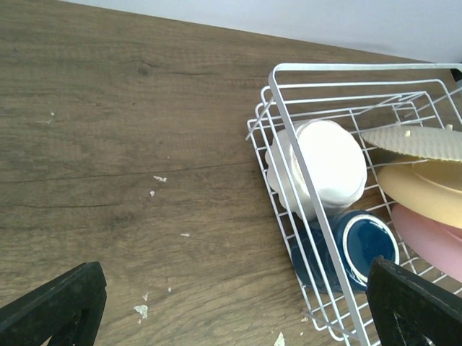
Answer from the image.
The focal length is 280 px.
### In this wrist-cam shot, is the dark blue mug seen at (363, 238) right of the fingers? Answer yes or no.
yes

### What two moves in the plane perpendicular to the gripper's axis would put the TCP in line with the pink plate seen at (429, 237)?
0.247m to the right / 0.149m down

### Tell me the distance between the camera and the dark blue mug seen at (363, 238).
~0.289m

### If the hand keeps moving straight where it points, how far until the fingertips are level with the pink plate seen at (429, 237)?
~0.217m

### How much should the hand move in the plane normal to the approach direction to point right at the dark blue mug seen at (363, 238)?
0.132m to the right / 0.109m down

